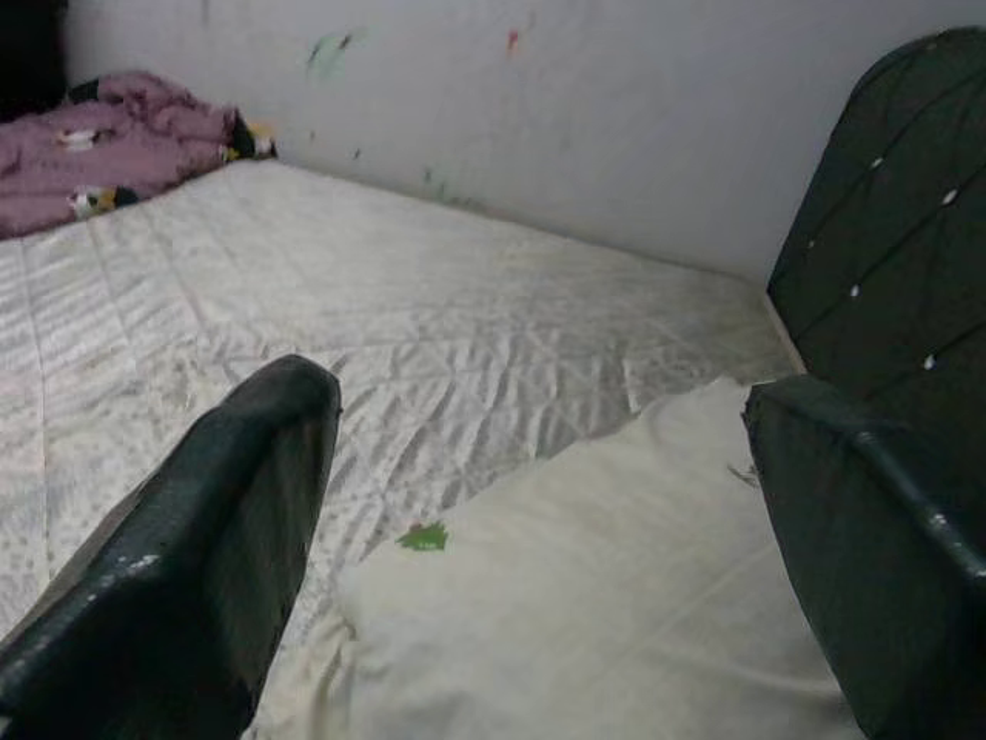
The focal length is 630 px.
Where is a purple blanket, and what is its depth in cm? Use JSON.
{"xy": [80, 161], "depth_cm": 123.9}
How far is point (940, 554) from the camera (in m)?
0.061
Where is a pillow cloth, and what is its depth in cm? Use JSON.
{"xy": [604, 597], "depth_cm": 41.2}
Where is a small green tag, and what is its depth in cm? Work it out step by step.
Position in the image: (429, 538)
Opposite edges: (397, 540), (446, 535)
Size in the image = √((446 − 397)² + (540 − 535)²) = 49 px
Physical size ≈ 4.0 cm
Distance = focal length × physical size ÷ size in the image = 630 × 4.0 ÷ 49 = 51.4 cm
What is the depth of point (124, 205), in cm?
117.7
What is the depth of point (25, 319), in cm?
81.0
